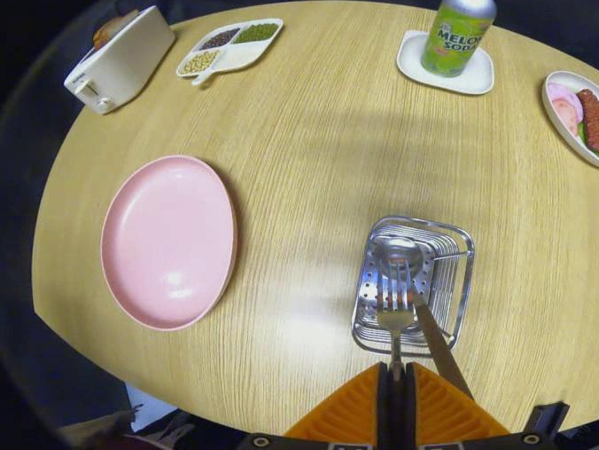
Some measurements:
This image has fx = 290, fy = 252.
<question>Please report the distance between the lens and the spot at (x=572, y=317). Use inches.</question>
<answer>7.7</answer>
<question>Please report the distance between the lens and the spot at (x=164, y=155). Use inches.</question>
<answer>13.8</answer>
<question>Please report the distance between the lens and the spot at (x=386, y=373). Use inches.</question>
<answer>4.6</answer>
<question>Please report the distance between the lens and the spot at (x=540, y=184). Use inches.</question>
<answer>9.6</answer>
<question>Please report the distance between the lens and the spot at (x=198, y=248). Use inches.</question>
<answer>11.8</answer>
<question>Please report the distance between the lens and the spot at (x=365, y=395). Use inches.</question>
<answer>3.9</answer>
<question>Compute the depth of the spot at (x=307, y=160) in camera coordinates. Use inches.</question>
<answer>12.1</answer>
